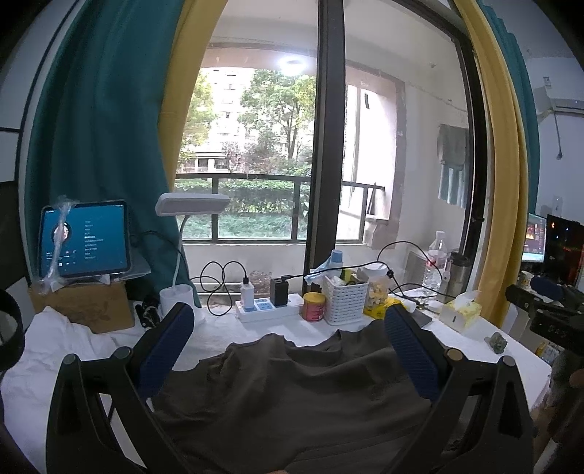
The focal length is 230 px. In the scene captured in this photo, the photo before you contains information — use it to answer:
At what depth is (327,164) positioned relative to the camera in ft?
1.914

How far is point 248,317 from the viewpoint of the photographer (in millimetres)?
523

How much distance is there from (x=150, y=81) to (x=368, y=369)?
2.362 ft

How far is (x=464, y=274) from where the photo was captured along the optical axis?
1.687 feet

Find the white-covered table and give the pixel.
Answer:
(44, 368)

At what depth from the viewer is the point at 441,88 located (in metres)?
0.793

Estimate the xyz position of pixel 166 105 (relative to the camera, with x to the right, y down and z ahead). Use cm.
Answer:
(-26.0, -28.7, 35.8)

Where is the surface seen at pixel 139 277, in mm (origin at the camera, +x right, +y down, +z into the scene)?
(-379, 93, 471)

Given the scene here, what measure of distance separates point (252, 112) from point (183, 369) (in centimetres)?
77.6

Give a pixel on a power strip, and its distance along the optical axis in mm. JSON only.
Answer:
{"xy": [268, 308], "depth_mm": 549}

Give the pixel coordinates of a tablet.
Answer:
[86,239]

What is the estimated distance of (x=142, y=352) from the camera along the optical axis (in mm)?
63

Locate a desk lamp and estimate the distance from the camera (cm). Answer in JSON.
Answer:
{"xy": [190, 206], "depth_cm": 36.0}

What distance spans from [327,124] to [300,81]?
0.268 meters

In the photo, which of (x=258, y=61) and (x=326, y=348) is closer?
(x=326, y=348)

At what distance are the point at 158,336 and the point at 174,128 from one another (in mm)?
467

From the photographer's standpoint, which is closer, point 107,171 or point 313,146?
point 107,171

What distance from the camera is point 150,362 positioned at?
62 mm

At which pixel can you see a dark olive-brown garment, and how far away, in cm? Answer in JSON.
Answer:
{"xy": [292, 394], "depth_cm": 31.1}

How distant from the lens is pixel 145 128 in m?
0.342

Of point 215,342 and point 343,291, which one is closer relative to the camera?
point 215,342

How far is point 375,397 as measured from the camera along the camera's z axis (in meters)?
0.296
